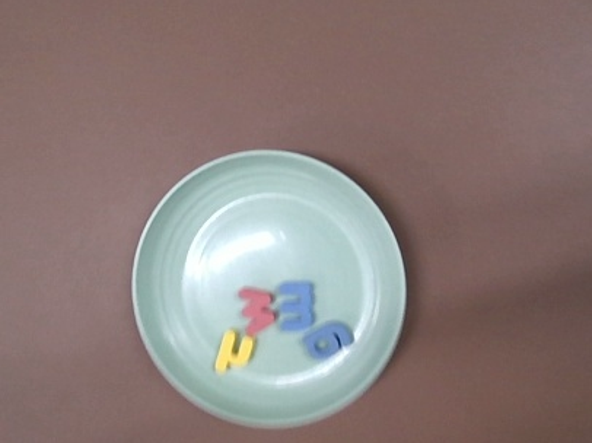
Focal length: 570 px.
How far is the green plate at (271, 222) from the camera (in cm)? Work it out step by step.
True span ≈ 20.1 cm
Edges: (269, 150), (269, 426)
Span in the image = 426 − 150 = 276 px
Distance = focal length × true span ÷ span in the image = 570 × 20.1 ÷ 276 = 41.5 cm
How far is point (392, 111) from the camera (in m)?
0.407
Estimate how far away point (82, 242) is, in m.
0.445
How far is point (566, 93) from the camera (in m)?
0.392
